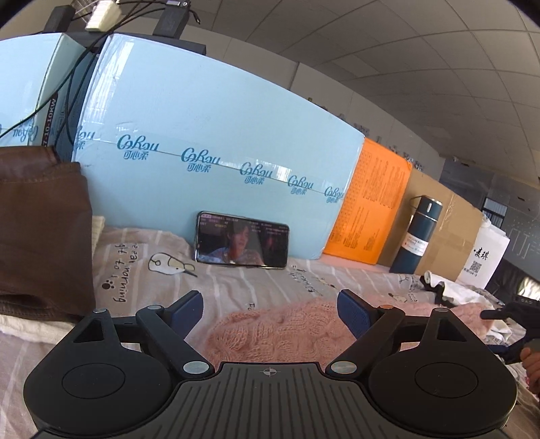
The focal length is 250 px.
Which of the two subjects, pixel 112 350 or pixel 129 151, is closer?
pixel 112 350

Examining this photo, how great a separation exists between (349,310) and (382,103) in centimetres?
512.3

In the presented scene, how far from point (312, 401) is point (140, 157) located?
1.052 ft

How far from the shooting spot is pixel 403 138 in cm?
471.5

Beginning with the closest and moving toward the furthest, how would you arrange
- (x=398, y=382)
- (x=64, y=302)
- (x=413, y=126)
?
(x=398, y=382)
(x=64, y=302)
(x=413, y=126)

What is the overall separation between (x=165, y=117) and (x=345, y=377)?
325mm

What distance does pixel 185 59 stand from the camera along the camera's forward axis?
25.4 cm

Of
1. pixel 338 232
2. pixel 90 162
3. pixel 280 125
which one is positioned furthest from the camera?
pixel 338 232

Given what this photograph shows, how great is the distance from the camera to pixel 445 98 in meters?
2.600

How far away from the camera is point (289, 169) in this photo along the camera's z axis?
402 mm

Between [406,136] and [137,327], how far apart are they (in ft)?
19.529

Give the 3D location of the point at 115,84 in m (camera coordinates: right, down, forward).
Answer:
(-0.189, -0.179, 0.224)

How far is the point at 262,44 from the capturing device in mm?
3234

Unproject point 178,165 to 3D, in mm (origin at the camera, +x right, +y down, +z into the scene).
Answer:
(-122, -89, 311)

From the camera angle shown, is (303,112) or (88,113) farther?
(303,112)

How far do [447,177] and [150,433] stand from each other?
23.203 ft

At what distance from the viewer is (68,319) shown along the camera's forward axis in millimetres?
135

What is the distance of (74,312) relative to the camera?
136mm

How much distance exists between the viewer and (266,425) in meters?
0.041

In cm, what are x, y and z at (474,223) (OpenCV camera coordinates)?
(70.6, -3.3, 66.6)

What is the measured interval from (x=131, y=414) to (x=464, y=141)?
5.501 meters

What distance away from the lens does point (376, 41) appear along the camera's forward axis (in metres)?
2.114

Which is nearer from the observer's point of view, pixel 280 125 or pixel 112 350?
pixel 112 350
